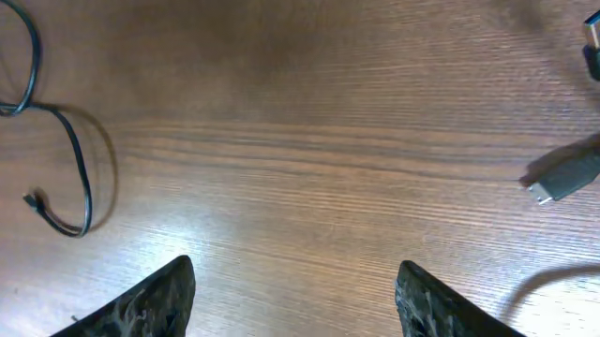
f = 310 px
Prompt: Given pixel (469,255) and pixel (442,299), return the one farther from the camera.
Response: Pixel (469,255)

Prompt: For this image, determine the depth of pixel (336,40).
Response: 20.8 centimetres

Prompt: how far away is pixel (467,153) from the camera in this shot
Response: 18.5 centimetres

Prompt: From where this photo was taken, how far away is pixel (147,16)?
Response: 27.0 centimetres

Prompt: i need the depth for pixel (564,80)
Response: 16.3 centimetres

